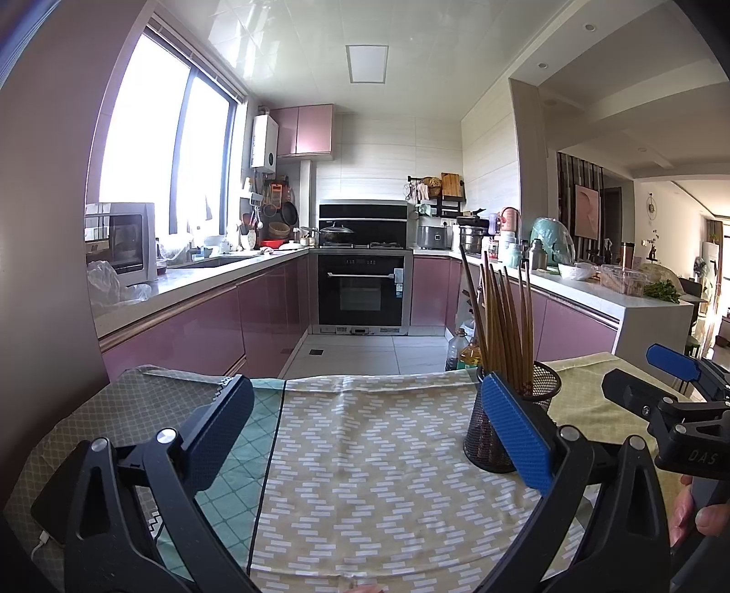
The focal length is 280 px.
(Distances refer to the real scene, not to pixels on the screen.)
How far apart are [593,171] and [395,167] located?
2.941 metres

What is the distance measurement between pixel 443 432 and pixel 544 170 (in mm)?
2045

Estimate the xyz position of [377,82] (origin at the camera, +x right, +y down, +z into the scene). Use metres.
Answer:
(0.092, -1.830, 1.906)

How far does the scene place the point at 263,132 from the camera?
210.7cm

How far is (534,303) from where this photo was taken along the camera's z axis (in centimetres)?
106.2

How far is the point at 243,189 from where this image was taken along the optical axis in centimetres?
211.1

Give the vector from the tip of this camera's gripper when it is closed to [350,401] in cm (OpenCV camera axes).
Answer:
(-2.1, 10.2, 21.3)

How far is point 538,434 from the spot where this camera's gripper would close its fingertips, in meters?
0.084

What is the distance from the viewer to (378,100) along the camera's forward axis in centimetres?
227.2

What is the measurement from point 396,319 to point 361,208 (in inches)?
45.17

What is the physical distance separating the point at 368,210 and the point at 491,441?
8.832 ft

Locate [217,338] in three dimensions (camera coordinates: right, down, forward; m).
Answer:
(-0.526, 0.152, 0.887)

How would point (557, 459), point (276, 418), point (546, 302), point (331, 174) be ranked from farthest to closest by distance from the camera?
point (331, 174) → point (546, 302) → point (276, 418) → point (557, 459)

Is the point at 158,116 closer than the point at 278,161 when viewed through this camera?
Yes

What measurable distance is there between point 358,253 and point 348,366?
38.57 inches

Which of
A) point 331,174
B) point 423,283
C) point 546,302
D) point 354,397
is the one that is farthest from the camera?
point 331,174

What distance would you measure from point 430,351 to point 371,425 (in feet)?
6.626

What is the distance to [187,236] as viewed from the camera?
49.80 inches

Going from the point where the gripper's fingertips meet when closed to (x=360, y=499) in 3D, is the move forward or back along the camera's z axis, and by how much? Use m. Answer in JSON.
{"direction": "forward", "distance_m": 0.070}

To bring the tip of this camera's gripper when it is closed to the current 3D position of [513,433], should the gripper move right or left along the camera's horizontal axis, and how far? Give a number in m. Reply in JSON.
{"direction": "right", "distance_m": 0.049}

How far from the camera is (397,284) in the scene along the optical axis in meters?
2.441

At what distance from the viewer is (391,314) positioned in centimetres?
252.8

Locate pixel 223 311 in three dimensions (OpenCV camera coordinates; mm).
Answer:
(-525, 60, 934)

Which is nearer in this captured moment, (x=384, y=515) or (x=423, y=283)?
(x=384, y=515)

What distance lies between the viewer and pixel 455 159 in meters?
2.728

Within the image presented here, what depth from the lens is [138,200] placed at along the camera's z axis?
3.483 feet

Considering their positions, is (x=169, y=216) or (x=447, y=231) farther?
(x=447, y=231)
